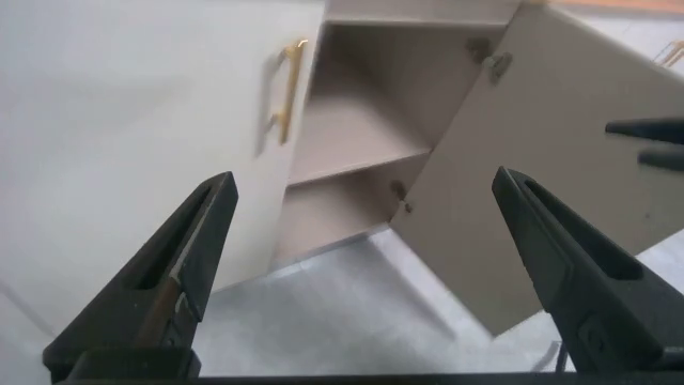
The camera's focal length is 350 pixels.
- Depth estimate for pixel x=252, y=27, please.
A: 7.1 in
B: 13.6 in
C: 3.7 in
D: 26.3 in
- B
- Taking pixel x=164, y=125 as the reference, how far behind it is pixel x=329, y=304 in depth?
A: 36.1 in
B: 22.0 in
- B
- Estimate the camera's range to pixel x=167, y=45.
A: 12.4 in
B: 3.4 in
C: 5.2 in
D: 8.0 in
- A
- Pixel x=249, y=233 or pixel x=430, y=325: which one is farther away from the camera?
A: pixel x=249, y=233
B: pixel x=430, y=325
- B
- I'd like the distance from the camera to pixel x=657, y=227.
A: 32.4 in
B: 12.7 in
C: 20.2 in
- C
